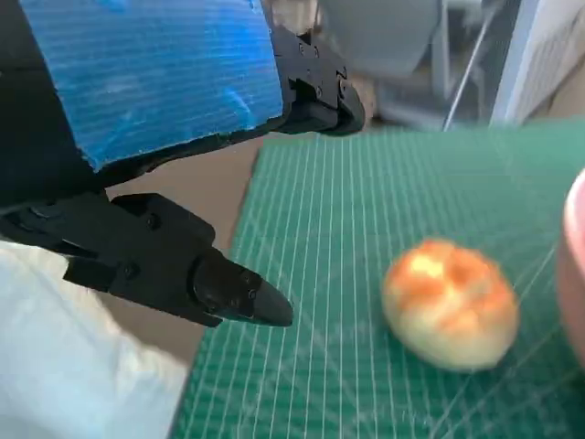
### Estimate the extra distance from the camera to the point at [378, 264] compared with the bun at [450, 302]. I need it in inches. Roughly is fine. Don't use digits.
three inches

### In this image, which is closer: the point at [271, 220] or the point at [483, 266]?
the point at [483, 266]

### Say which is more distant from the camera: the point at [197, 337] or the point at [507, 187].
the point at [507, 187]

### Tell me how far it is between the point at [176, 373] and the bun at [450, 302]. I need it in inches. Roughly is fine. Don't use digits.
seven inches

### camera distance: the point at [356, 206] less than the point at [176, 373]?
no

